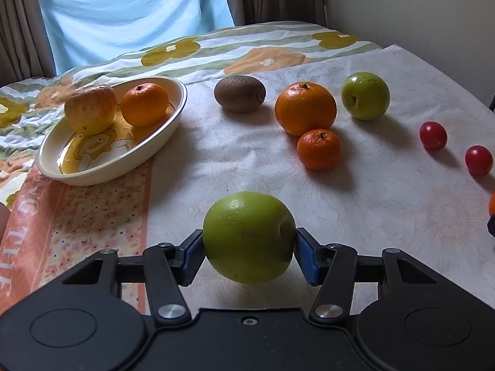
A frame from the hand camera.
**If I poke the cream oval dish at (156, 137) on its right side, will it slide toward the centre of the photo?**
No

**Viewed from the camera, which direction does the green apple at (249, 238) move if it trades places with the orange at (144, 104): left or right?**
Left

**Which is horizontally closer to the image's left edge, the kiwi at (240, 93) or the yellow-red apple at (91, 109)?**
The yellow-red apple

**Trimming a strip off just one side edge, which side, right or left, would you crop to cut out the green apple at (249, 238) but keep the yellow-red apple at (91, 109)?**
Right

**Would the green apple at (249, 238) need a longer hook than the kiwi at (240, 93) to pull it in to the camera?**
No

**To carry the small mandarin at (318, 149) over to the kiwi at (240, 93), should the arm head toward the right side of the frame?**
No

